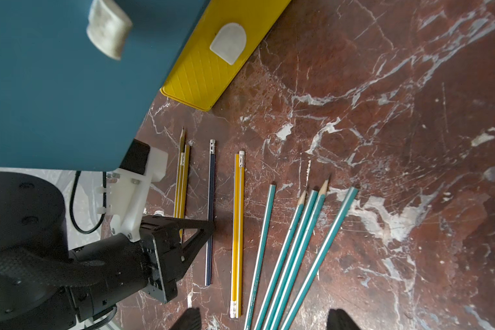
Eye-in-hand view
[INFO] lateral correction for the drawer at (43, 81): left
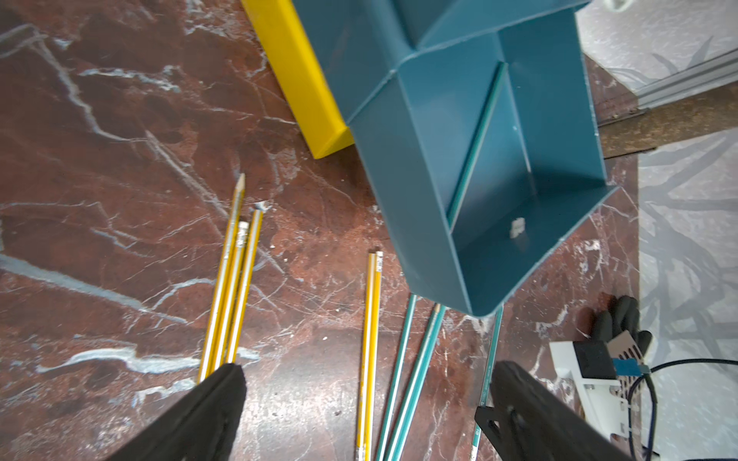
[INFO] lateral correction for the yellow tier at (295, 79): left
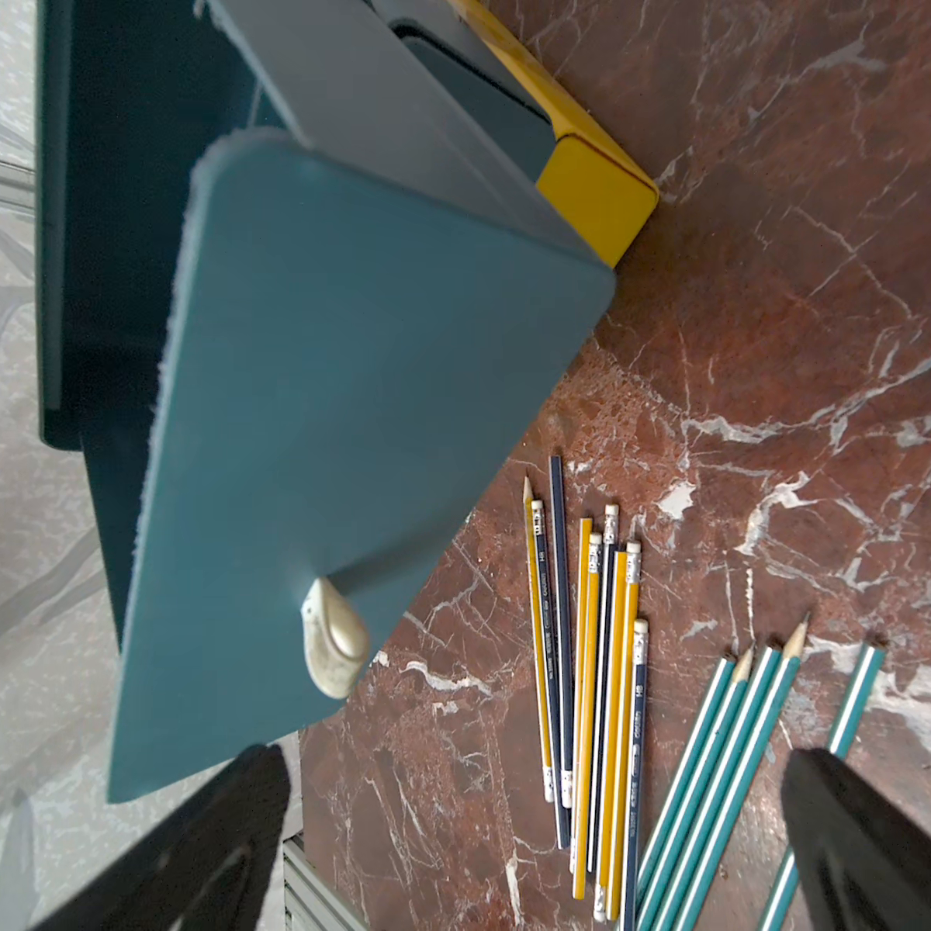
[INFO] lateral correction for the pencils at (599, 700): right
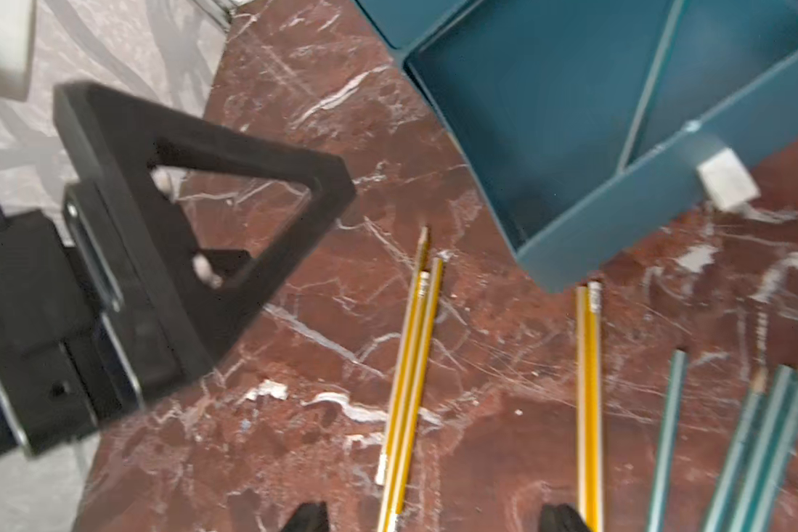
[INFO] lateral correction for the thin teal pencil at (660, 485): right
